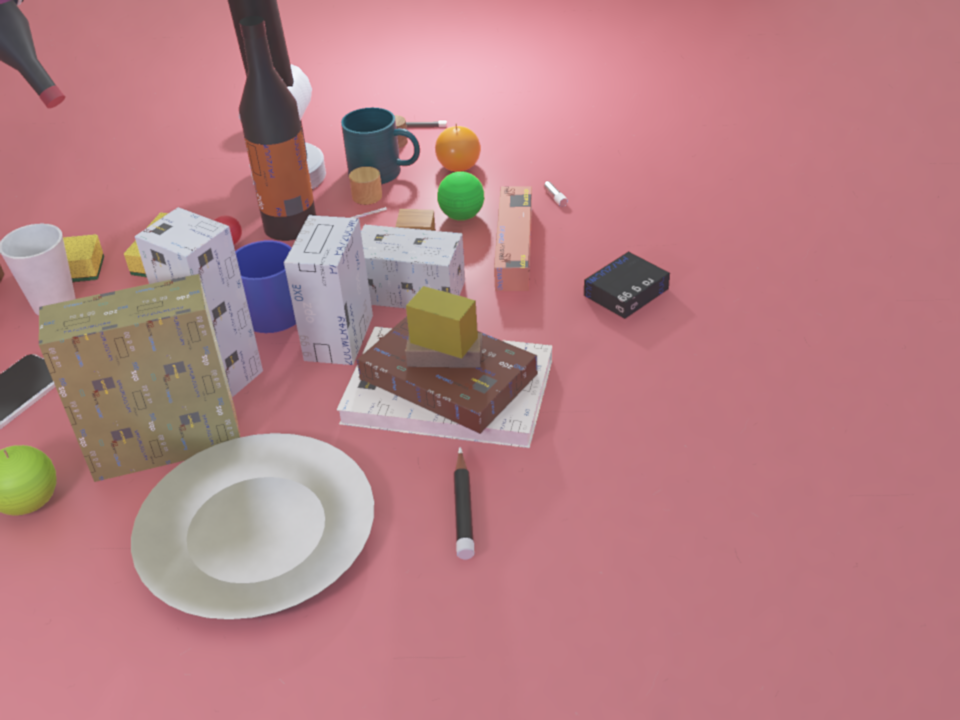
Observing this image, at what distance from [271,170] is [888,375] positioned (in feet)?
2.661

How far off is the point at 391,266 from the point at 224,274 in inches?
9.08

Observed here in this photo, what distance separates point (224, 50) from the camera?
6.511 feet

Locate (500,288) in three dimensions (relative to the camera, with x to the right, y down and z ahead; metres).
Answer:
(0.026, -0.092, 1.395)

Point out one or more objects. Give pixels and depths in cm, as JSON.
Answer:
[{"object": "ball", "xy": [460, 196], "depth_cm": 147.9}, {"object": "box", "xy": [329, 289], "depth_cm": 122.9}]

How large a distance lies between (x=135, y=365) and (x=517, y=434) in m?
0.402

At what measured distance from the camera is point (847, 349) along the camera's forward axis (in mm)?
1282

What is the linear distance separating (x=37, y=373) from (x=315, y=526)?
440 mm

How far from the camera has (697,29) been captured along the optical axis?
196.0 cm

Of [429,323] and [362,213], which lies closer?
[429,323]

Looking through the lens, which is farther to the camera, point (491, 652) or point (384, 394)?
point (384, 394)

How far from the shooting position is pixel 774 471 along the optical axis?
1141 mm

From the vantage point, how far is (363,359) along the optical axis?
1226 millimetres

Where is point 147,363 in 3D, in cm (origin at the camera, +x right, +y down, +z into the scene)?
(-33.5, 0.4, 109.8)

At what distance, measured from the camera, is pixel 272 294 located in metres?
1.319

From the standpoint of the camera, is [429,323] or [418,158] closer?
[429,323]

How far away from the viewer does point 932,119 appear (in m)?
1.678

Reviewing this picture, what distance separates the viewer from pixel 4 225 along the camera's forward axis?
1.571 metres
